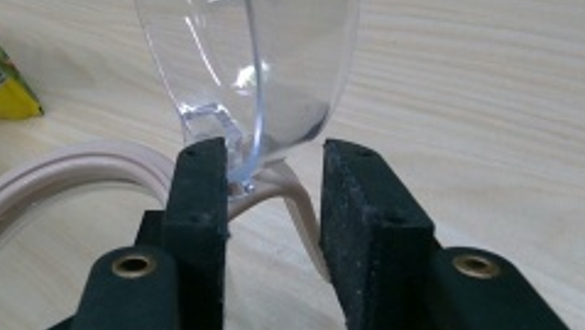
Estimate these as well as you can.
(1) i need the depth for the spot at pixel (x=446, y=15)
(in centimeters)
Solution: 31.7
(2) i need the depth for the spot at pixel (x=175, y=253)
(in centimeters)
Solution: 7.3
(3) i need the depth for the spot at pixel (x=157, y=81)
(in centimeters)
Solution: 31.9
